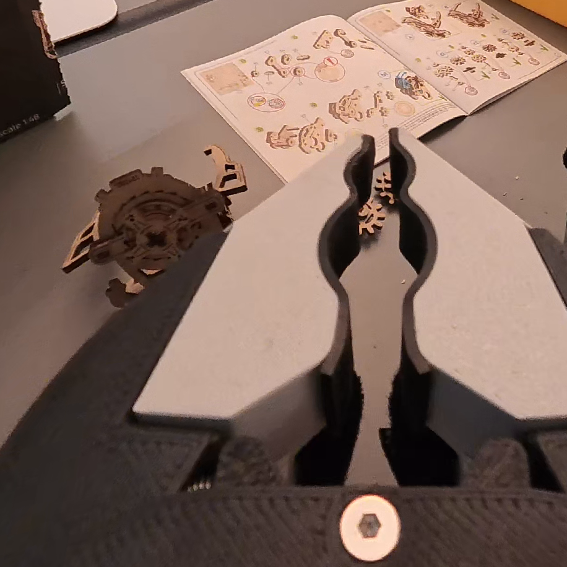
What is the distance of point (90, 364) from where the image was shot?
0.270 ft

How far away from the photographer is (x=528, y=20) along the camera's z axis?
0.411m

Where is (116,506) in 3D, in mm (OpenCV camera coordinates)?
(-17, 23, 67)

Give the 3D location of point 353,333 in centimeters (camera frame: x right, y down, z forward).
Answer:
(3.7, 2.2, 24.9)

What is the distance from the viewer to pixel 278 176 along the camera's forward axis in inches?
11.75

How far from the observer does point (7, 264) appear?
26.5 centimetres

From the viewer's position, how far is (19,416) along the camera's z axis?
23.2 cm

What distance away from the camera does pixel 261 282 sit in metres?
0.089

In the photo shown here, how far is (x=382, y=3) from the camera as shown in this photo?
0.408 meters

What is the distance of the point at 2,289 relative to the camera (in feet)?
0.849

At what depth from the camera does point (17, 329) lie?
249 mm

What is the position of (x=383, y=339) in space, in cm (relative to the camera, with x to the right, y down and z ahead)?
(5.1, 2.5, 24.8)
